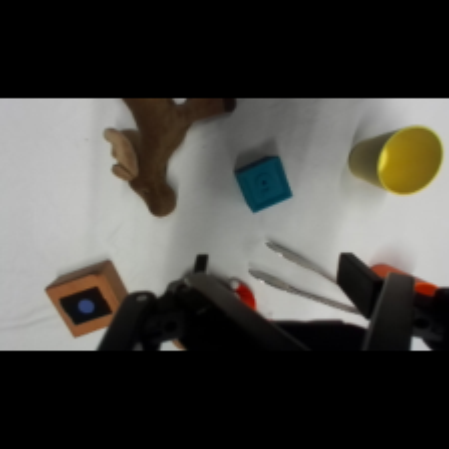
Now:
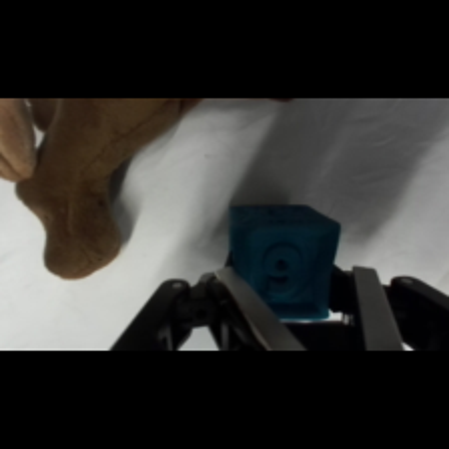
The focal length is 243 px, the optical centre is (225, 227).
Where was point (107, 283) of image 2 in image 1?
[172, 226]
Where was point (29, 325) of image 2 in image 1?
[139, 260]
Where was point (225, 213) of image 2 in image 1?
[220, 172]
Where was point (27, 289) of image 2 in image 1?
[133, 240]
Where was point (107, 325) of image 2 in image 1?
[177, 249]
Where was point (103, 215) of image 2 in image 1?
[167, 185]
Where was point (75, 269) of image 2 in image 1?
[164, 210]
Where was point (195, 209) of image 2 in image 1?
[205, 175]
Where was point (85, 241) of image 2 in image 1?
[165, 197]
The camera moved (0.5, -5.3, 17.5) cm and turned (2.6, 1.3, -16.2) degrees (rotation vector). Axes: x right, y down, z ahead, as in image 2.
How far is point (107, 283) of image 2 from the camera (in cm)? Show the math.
Same point in image 1: (172, 226)
Lens distortion: small
Corrected for the turn = (172, 226) rotated by (-2.6, -1.3, 16.2) degrees = (167, 221)
Shift in y = 221 - 283 = -62 px
Pixels from centre = 221 - 227 = -6 px
Depth = (focal length * move down - pixels from centre * move ahead) / shift = (243 * (-5.3) - (-6) * 17.5) / (-62) = (-1287.9 - (-105)) / (-62) = -1182.9 / (-62) = 19.1 cm
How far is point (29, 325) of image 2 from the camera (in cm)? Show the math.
Same point in image 1: (139, 260)
Lens distortion: small
Corrected for the turn = (139, 260) rotated by (-2.6, -1.3, 16.2) degrees = (125, 245)
Shift in x = 125 - 29 = 96 px
Pixels from centre = 125 - 225 = -100 px
Depth = (focal length * move right - pixels from centre * move ahead) / shift = (243 * 0.5 - (-100) * 17.5) / 96 = (121.5 - (-1750)) / 96 = 1871.5 / 96 = 19.5 cm
